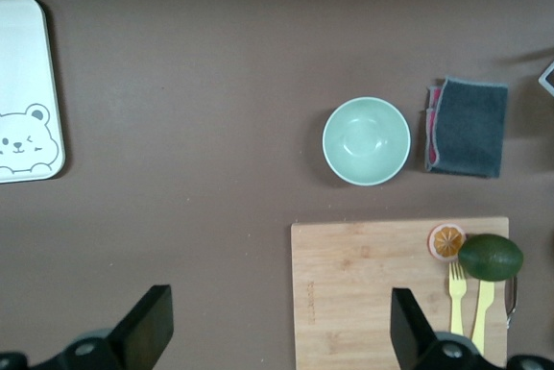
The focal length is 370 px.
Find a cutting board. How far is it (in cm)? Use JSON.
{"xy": [349, 264], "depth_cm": 56.1}
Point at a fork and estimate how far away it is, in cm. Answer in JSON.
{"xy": [457, 286], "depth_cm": 55.8}
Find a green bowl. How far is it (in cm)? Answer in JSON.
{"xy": [366, 137], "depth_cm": 54.6}
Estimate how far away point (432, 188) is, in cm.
56.7
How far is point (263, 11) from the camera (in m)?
0.547
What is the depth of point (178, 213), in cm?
56.6
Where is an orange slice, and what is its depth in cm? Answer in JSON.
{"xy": [446, 238], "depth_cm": 55.5}
